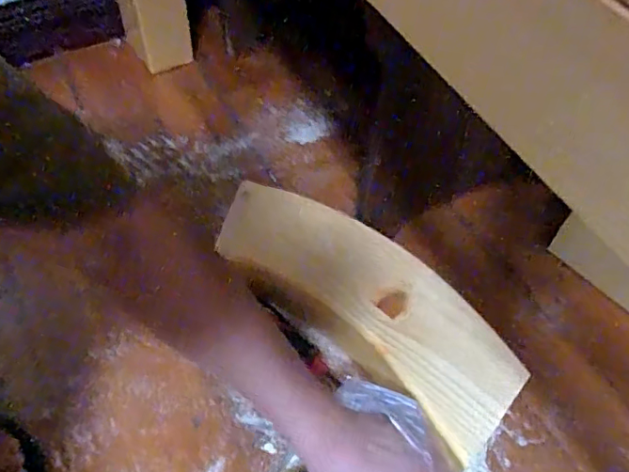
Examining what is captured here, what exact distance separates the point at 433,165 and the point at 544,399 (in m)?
0.292

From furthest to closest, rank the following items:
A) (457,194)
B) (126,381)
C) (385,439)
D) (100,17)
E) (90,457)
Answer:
(100,17) > (457,194) > (126,381) > (90,457) > (385,439)

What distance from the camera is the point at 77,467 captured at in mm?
474

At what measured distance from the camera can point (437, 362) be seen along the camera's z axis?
1.571ft

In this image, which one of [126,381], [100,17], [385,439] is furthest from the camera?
[100,17]

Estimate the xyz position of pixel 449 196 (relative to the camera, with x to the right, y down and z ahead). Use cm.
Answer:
(16.4, -4.7, 66.2)

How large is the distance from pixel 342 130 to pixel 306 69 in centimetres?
11.1

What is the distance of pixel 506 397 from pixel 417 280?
0.416 ft

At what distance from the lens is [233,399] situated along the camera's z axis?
52.0cm

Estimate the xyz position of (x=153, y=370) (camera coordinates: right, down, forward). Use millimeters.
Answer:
(-161, 135, 534)

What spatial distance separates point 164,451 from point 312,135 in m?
0.431

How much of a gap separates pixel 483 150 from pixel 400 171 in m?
0.102

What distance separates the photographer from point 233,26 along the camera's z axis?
0.755 meters

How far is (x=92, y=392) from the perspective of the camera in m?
0.521

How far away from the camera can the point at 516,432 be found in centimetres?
52.1

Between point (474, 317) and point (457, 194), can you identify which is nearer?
point (474, 317)

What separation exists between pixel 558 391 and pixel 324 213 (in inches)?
11.51

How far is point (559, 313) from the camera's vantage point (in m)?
0.585

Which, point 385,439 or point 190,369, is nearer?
point 385,439

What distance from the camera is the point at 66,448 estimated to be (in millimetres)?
482

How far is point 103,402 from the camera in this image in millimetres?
513

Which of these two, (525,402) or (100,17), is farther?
(100,17)

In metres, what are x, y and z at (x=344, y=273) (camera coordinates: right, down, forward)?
(0.030, 0.037, 0.537)
